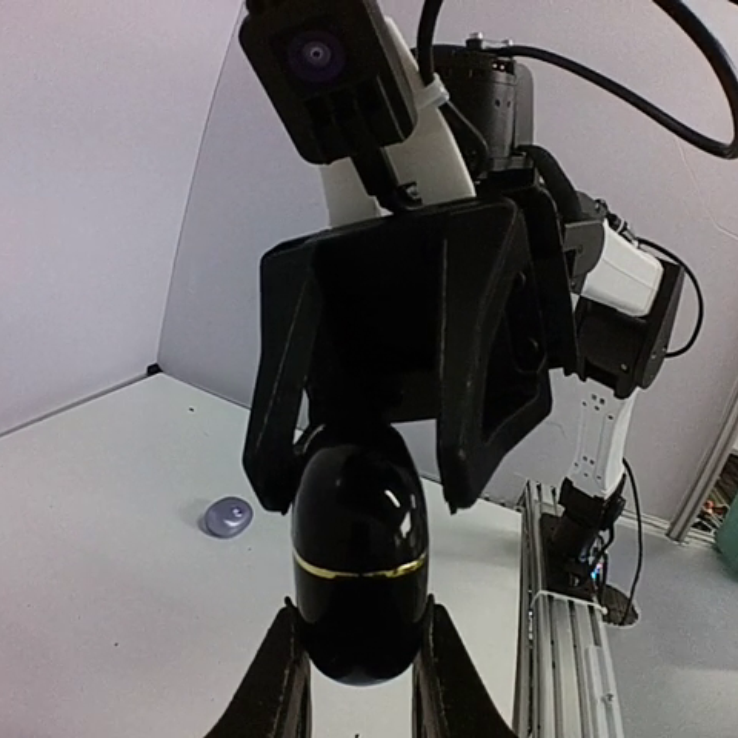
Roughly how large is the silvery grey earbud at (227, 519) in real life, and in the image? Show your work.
True size: about 4.9 cm
Edge pixels: (211, 503), (241, 532)
Apparent size = sqrt((241 - 211)^2 + (532 - 503)^2) = 42 px
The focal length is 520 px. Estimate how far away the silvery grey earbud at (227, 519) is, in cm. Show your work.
Depth = focal length * true size / apparent size = 520 * 4.9 / 42 = 60.7 cm
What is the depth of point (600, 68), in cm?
68.8
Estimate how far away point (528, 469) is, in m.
0.870
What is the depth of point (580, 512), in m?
0.634
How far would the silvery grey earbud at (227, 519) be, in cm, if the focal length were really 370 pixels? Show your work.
Depth = focal length * true size / apparent size = 370 * 4.9 / 42 = 43.2 cm
